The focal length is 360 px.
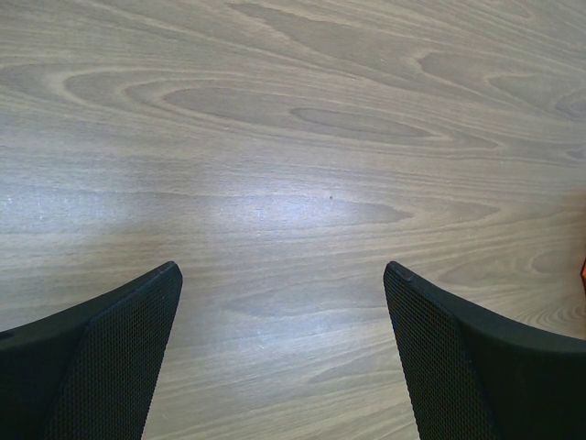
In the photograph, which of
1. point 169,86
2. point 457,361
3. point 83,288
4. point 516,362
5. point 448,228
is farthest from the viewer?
point 448,228

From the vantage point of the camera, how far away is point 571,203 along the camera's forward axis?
472 mm

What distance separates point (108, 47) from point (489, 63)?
385mm

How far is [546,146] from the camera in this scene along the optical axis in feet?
1.466

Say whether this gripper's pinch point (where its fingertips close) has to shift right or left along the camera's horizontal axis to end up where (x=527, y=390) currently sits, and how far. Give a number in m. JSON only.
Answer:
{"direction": "right", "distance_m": 0.044}

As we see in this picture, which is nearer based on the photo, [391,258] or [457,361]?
[457,361]

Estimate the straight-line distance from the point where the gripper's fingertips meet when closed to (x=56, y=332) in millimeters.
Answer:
85

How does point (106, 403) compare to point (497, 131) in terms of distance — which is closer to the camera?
point (106, 403)

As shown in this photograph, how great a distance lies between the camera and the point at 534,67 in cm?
43.9

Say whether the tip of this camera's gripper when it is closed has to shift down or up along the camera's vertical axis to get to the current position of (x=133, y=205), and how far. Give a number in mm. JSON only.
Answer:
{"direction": "up", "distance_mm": 31}

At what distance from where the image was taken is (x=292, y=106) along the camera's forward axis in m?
0.284

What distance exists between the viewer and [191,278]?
0.808ft

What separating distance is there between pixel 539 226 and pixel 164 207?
17.17 inches

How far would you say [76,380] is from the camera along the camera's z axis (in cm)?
7.9

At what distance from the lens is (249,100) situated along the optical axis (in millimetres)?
268

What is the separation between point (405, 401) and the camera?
1.089 feet

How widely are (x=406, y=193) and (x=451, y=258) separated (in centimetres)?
8.7

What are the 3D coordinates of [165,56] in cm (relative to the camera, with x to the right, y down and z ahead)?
(-8.8, -11.4, 24.1)

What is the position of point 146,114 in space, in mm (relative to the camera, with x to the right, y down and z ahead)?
(-98, -73, 235)

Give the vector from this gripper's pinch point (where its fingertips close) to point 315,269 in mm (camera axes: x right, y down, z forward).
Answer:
(23, 17, 142)

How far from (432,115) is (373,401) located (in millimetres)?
276

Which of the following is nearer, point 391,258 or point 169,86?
point 169,86

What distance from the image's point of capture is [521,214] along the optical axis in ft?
1.380

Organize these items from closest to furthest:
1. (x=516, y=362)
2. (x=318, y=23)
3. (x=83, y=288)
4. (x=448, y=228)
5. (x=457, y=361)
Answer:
(x=516, y=362) → (x=457, y=361) → (x=83, y=288) → (x=318, y=23) → (x=448, y=228)

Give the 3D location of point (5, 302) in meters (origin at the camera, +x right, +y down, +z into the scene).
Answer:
(-0.163, 0.044, 0.199)

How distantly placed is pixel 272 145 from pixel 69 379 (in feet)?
0.729

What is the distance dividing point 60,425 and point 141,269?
165 millimetres
